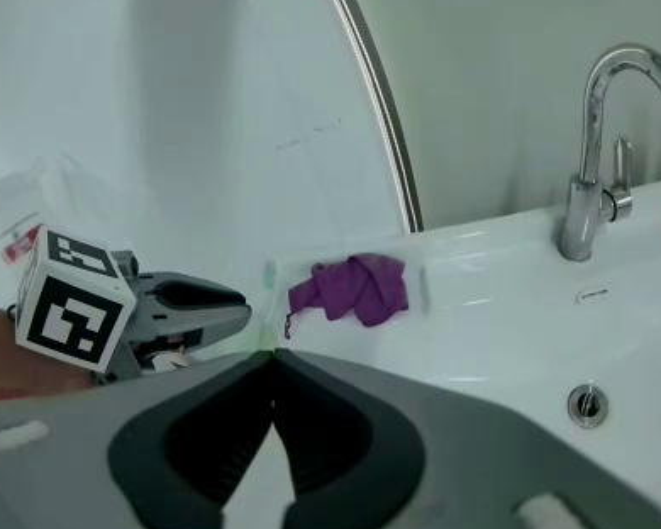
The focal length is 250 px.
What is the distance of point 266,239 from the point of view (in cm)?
51.0

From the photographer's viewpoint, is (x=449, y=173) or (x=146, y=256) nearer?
(x=449, y=173)

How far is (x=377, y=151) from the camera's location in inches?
14.44

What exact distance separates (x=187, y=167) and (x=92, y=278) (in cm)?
42.2

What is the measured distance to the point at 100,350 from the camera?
0.397 ft

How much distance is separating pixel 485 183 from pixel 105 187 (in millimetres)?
967

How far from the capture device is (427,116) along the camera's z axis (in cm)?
43.1

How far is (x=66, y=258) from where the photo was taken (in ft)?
0.33

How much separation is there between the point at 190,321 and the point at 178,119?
1.350 feet

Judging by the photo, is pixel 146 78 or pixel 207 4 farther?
pixel 146 78

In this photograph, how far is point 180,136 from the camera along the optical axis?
1.309ft

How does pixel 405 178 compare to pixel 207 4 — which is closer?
pixel 207 4

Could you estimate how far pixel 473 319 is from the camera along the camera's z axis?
350mm

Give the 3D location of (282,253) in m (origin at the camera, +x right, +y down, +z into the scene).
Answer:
(-0.099, -0.022, 0.523)

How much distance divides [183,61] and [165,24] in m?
0.09

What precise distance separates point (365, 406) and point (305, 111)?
38.5cm

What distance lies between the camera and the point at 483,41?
332 millimetres

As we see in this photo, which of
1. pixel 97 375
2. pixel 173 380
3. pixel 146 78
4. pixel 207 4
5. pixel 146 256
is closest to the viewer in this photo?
pixel 173 380

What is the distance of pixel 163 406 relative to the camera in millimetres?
61

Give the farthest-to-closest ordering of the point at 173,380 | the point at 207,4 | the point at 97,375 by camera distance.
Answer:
the point at 207,4, the point at 97,375, the point at 173,380

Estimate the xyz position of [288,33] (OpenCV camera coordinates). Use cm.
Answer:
(-4.4, -32.6, 27.2)

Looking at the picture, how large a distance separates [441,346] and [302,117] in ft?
1.27

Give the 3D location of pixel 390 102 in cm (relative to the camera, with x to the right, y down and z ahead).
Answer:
(12.4, -29.4, 42.2)
